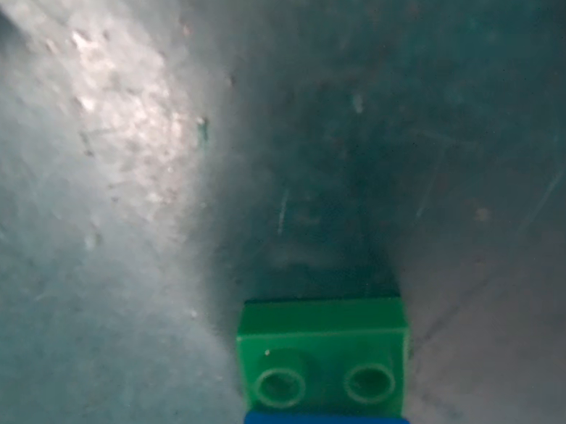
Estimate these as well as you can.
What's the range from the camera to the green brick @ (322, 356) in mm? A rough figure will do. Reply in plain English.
The green brick @ (322, 356) sits about 89 mm away.
